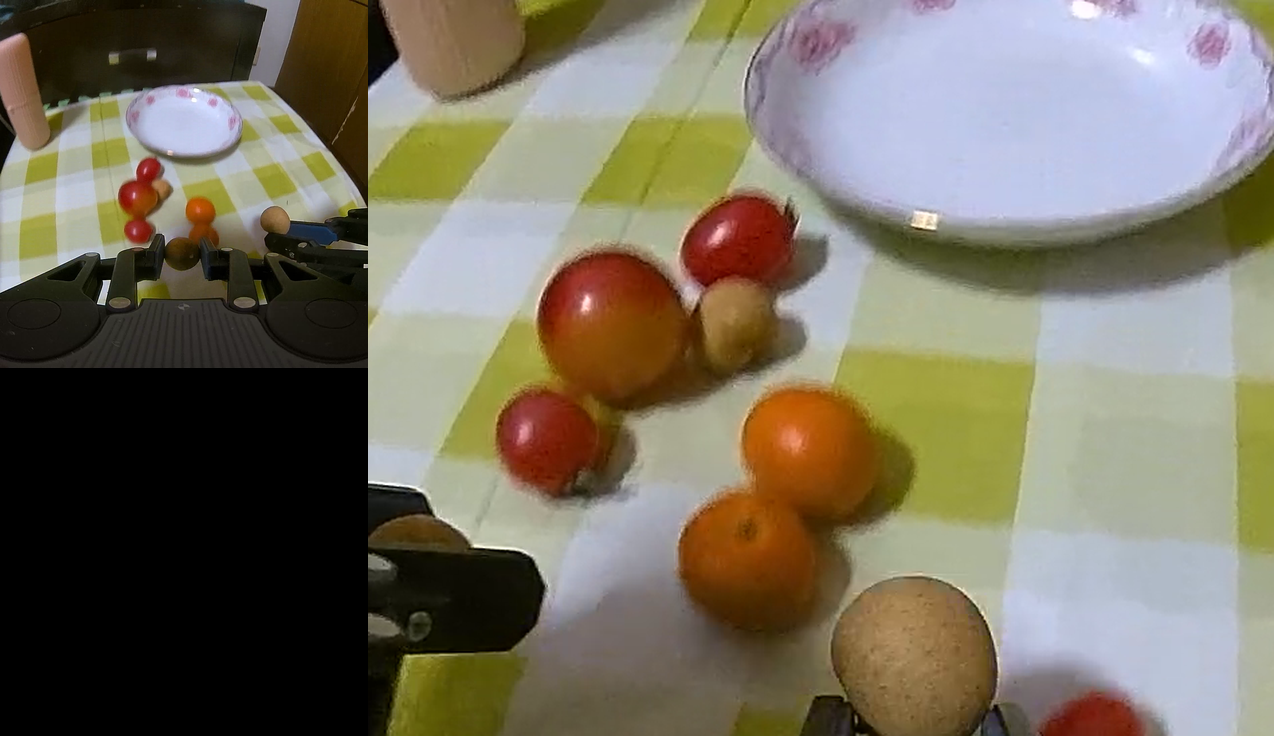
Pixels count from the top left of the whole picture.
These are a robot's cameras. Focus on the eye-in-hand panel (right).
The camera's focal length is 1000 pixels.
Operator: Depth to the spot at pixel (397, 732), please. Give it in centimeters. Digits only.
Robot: 22.1
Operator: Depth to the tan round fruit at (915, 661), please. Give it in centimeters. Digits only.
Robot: 13.6
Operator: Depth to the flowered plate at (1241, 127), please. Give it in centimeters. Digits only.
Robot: 30.2
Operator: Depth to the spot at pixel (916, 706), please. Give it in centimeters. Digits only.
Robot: 13.3
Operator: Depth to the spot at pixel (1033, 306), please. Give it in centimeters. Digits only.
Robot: 29.2
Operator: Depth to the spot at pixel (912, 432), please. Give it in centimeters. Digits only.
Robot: 26.7
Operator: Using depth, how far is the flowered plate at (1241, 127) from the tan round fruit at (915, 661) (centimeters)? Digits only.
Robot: 24.0
